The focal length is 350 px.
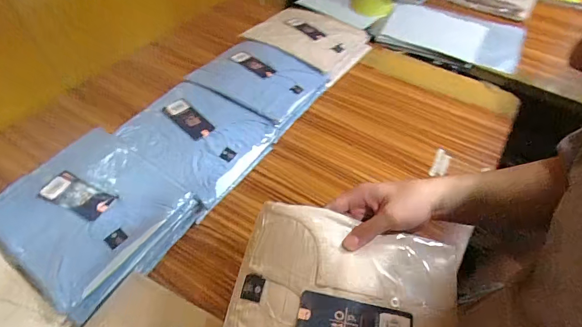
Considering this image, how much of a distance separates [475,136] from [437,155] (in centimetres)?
11.5

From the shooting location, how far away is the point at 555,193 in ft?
1.286

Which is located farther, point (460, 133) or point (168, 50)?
point (168, 50)

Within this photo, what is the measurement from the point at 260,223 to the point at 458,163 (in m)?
0.460

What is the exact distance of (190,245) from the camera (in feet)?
1.968

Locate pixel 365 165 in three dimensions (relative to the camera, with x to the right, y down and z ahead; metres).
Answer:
(0.153, 0.003, 0.698)

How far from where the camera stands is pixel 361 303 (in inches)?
14.68

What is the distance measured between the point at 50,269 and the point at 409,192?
48.3 centimetres

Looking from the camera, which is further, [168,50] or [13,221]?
[168,50]

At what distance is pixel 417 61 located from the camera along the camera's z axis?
904mm

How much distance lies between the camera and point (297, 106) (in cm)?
72.5

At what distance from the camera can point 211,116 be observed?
0.677 m

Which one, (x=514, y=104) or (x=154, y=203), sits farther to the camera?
(x=514, y=104)

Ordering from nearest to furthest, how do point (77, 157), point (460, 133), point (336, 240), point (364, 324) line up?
point (364, 324) → point (336, 240) → point (77, 157) → point (460, 133)

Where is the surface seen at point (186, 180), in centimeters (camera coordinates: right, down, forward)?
(-16.8, 2.7, 58.5)

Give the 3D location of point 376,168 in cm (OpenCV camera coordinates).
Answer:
(17.5, 0.9, 69.3)

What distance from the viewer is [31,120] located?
77.6 centimetres

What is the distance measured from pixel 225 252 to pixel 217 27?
0.622m

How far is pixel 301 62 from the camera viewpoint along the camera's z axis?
783mm

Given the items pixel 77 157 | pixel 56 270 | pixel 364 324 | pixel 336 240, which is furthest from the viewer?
pixel 77 157

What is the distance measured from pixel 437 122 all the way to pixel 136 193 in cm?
62.0

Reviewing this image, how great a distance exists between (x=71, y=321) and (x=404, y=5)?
111.1cm

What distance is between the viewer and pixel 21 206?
554 millimetres
